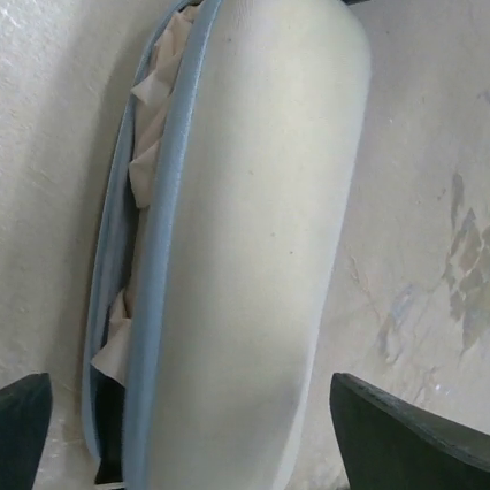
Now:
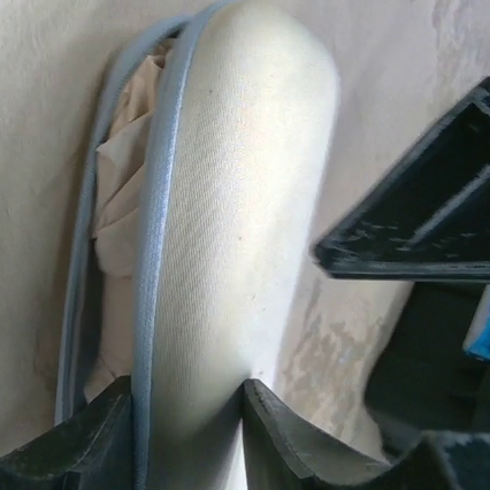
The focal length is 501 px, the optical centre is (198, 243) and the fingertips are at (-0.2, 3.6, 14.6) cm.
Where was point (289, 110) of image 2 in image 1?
[312, 59]
